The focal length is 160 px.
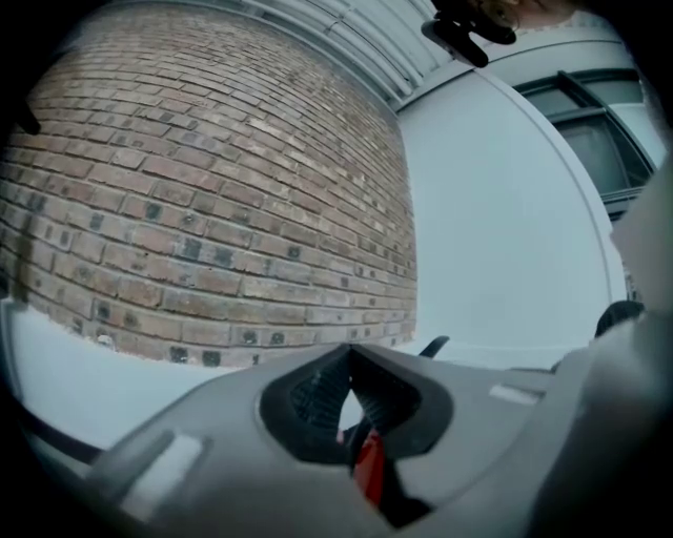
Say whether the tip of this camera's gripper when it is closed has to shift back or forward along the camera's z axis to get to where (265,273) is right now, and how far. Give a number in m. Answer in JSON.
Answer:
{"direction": "forward", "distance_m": 0.265}

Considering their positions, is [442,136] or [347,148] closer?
[347,148]

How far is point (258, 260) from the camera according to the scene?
1.204 ft

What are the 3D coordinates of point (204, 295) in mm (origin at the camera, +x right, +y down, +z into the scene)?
(-300, 64, 278)

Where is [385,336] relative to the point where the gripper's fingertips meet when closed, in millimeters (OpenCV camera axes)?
(179, 255, 536)

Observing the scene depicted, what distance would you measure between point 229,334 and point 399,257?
0.762 metres

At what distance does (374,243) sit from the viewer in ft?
2.207

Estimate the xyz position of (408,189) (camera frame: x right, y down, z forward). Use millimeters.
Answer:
(469, -549, 1018)

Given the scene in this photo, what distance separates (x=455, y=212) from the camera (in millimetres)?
794

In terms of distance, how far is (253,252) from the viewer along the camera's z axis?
1.188ft

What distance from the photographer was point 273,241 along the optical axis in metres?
0.398

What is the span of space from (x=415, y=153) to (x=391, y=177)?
512mm

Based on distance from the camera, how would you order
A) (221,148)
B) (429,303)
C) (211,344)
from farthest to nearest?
1. (429,303)
2. (221,148)
3. (211,344)

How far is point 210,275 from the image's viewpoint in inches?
11.52

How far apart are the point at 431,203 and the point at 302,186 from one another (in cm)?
85.8

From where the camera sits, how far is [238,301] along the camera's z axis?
12.78 inches

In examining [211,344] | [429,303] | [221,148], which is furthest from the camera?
[429,303]

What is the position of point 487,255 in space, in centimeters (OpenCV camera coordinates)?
(72.9, -5.4, 63.4)

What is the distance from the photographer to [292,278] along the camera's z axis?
422mm

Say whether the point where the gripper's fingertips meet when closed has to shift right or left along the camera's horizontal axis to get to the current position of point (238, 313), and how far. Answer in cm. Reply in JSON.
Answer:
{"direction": "left", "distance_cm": 24.9}

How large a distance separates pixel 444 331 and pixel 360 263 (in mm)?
606

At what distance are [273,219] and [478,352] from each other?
3.300ft

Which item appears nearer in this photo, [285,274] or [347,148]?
[285,274]

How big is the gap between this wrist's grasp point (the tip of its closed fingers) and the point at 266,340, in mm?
339

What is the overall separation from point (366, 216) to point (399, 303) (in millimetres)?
438

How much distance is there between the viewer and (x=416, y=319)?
2.788 ft

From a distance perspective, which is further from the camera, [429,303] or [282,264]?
[429,303]
